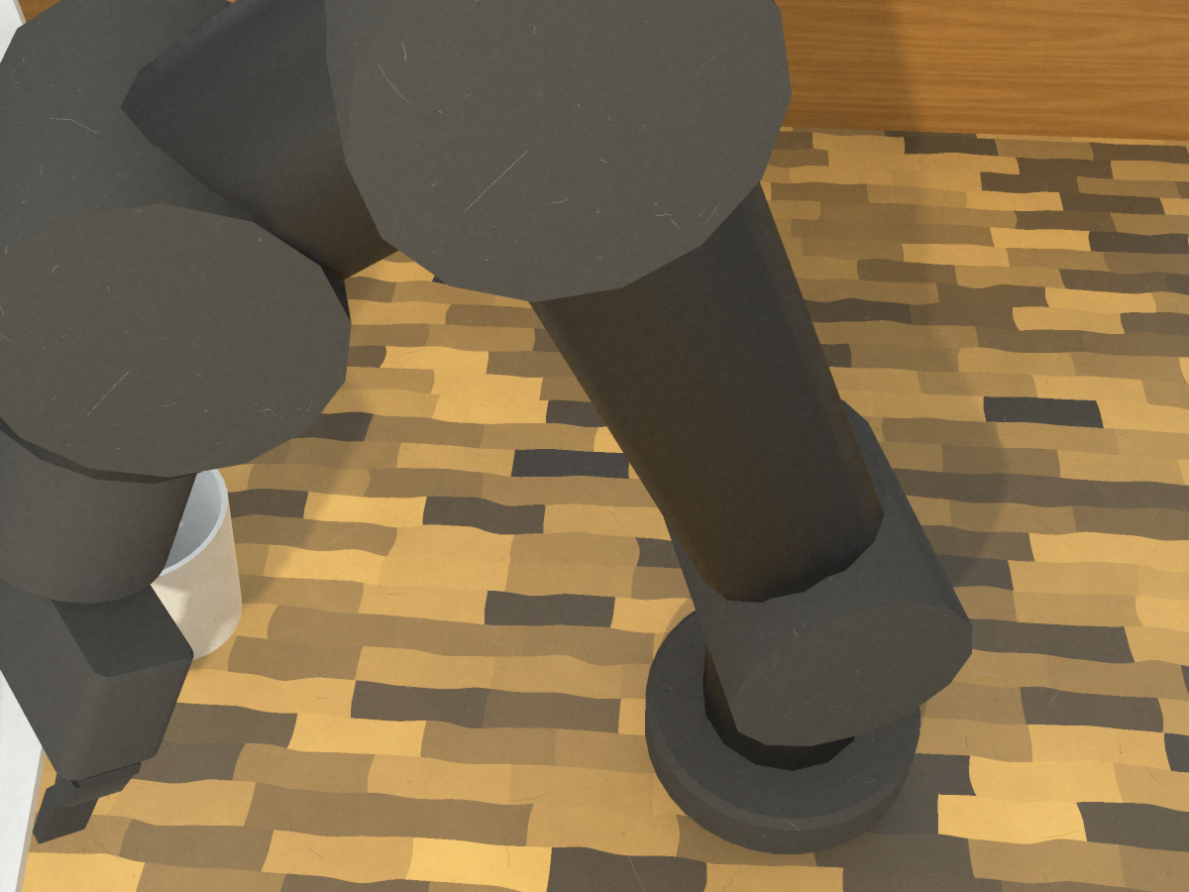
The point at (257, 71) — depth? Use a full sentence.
From the lens, the point at (257, 71) is about 32.7 cm away.
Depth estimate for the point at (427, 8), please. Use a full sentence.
The point at (427, 8) appears at a camera distance of 26.7 cm.
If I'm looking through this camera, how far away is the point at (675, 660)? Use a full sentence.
Measured from the camera, the point at (675, 660) is 66.3 cm away.
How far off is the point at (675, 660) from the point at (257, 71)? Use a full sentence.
The point at (257, 71) and the point at (675, 660) are 41.3 cm apart.
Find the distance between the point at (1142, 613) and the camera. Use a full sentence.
The distance between the lens and the point at (1142, 613) is 71.8 cm.
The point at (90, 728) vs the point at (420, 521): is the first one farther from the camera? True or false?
false
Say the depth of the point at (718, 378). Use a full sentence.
The point at (718, 378) has a depth from the camera of 39.9 cm.
